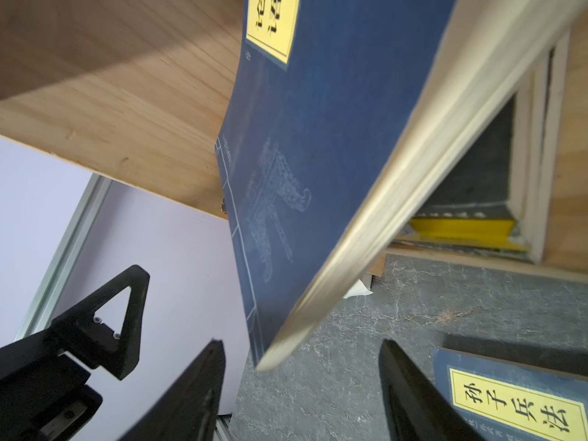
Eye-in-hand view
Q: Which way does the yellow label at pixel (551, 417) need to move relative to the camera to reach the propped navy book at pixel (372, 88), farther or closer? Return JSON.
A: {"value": "closer"}
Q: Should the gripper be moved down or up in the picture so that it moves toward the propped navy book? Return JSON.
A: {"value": "up"}
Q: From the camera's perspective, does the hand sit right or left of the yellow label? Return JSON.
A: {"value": "left"}
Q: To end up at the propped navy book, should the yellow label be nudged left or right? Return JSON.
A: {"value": "left"}
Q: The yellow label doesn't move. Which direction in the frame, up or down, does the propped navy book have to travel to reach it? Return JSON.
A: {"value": "down"}
